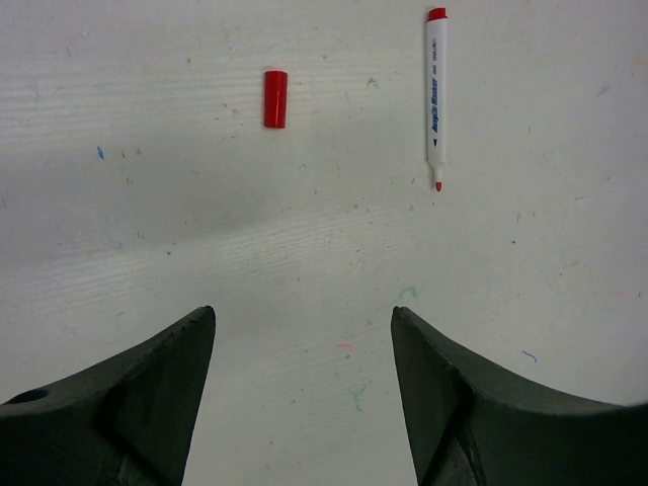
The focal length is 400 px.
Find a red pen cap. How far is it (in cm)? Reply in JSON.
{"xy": [275, 78], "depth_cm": 21.7}
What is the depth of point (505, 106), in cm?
27.7
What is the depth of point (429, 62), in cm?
24.8
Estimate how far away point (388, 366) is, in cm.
30.4
